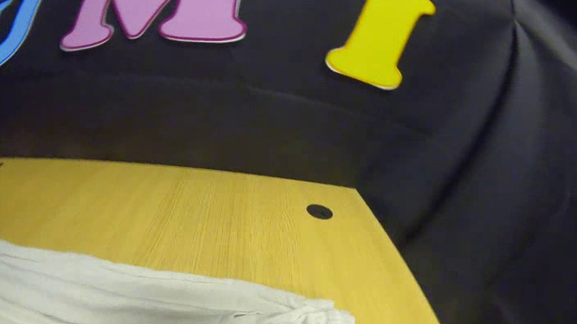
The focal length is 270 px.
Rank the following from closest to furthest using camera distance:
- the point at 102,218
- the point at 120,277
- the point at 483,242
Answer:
the point at 120,277
the point at 102,218
the point at 483,242

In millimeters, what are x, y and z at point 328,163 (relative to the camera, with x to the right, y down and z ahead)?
(102, 1, 658)

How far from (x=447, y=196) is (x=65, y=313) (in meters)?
0.802

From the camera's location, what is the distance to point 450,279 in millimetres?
513

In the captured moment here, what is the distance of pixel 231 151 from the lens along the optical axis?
1.960 ft

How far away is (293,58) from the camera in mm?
494

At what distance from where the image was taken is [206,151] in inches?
23.05

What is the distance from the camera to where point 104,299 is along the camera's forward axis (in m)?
0.187

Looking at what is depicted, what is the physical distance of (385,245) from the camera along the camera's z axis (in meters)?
0.451

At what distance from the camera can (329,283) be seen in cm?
32.2

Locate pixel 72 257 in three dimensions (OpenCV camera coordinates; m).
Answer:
(-0.287, 0.124, 0.235)

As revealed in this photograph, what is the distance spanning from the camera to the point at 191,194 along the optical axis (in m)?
0.491

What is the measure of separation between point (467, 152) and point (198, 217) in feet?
2.193

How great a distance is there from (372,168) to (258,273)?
1.575ft

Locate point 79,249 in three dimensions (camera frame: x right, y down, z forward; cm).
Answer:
(-30.7, 12.6, 27.2)

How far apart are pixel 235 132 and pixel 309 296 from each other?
1.367 feet

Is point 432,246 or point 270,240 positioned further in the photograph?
point 432,246

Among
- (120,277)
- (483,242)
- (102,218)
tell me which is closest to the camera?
(120,277)

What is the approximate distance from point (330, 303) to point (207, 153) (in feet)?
1.501

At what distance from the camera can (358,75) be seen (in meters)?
0.524

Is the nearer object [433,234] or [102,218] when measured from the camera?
[102,218]

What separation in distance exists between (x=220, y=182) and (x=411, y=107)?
50.0 centimetres

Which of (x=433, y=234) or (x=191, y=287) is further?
(x=433, y=234)
